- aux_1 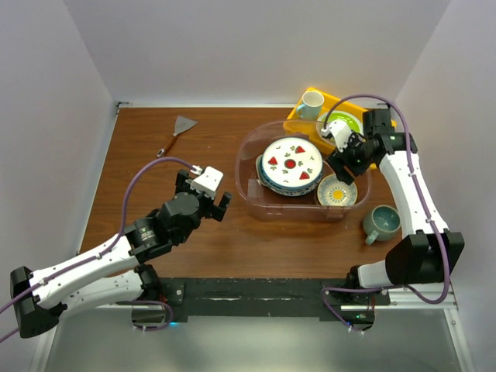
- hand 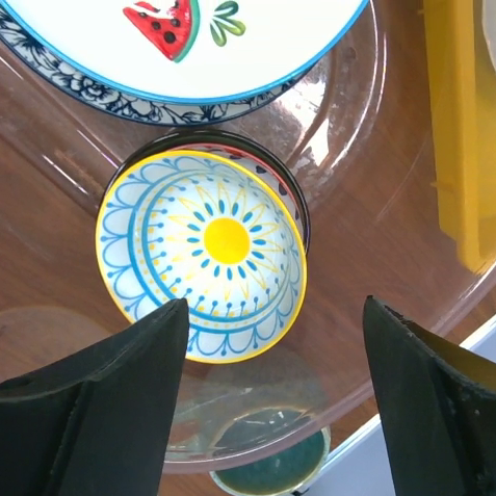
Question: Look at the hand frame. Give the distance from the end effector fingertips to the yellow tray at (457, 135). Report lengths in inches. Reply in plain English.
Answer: It measures 7.5 inches.

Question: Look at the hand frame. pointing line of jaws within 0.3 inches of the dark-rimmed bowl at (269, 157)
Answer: no

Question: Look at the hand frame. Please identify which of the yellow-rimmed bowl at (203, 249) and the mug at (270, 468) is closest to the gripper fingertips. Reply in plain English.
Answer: The yellow-rimmed bowl, it's closer.

